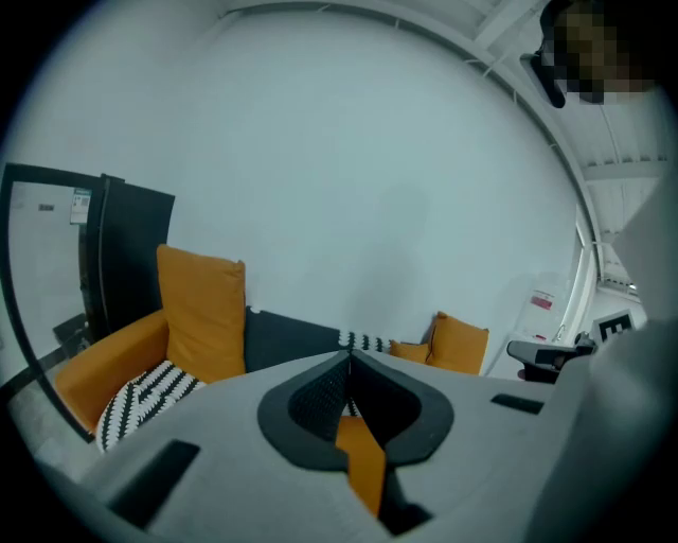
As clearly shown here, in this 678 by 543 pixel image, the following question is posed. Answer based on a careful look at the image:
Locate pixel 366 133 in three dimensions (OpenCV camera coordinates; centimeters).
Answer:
(9.4, -53.4, 50.2)

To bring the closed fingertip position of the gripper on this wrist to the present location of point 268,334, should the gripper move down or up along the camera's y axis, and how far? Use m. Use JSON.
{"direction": "down", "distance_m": 0.187}

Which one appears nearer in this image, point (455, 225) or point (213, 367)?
point (213, 367)

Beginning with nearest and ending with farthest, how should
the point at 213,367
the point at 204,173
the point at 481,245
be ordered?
the point at 213,367 < the point at 204,173 < the point at 481,245

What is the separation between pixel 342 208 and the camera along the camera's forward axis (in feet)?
1.836

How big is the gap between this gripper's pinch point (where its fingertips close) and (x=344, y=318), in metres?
0.547

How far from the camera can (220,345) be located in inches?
14.95

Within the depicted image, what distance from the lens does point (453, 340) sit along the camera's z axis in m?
0.575

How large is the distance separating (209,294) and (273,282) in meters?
0.252

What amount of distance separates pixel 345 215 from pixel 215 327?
553mm

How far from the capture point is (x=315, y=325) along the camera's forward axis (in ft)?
1.967

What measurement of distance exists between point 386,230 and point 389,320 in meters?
0.379

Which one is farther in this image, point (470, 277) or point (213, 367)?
point (470, 277)

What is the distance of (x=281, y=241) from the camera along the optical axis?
0.565 m

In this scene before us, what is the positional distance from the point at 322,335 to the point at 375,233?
441mm

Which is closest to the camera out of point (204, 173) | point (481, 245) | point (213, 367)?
point (213, 367)

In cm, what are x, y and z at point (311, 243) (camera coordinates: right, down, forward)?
(-10.9, -10.2, 57.5)

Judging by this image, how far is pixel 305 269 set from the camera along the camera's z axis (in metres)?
0.591

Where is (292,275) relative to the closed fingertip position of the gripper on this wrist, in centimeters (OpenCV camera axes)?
(-19.3, -3.8, 48.0)

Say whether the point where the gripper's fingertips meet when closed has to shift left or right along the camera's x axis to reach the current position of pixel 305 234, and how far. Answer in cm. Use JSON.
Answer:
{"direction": "left", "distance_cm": 14.0}

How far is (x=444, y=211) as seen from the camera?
58.6 cm

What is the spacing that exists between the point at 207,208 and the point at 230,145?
0.897ft

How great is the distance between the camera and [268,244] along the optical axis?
563 millimetres

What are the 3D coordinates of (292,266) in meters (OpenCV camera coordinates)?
(-0.183, -0.017, 0.585)

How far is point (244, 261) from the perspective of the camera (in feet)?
1.855

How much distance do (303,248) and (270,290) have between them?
207mm

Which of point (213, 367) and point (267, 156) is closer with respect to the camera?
point (213, 367)
